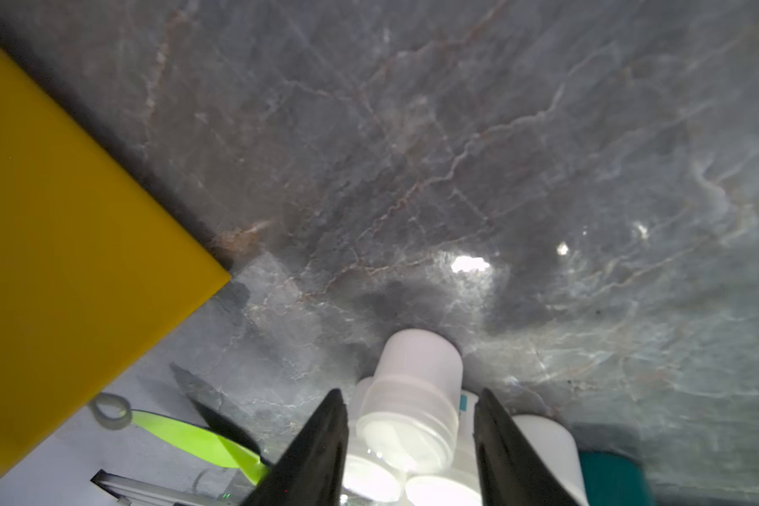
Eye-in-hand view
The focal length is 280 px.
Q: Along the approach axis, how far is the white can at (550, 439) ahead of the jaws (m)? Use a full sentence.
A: Depth-wise, along the approach, the white can at (550, 439) lies in front of the fingers by 0.007m.
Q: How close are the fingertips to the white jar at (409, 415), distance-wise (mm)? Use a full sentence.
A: The distance separating the white jar at (409, 415) from the fingertips is 8mm.
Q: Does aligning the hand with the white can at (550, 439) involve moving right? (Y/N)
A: Y
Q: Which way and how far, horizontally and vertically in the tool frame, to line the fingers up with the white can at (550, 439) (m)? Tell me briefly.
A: It's 0.056m right and 0.026m down in the gripper's frame.
